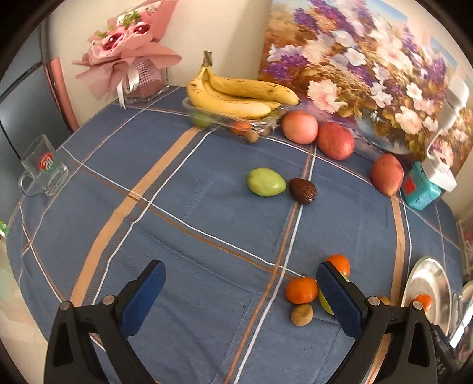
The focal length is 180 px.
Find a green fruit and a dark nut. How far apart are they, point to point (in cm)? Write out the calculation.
Green fruit: at (266, 181), depth ≈ 23.5 cm
Dark nut: at (302, 190), depth ≈ 24.0 cm
Difference in the image plane ≈ 5.3 cm
Depth difference = 24.0 - 23.5 = 0.5 cm
Straight-line distance = √(difference in the image plane² + depth difference²) = √(5.3² + 0.5²) = 5.3 cm
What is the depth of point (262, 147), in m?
0.309
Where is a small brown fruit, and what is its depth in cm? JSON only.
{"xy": [302, 315], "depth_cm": 15.9}
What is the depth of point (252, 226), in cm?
23.0
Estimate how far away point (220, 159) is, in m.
0.288
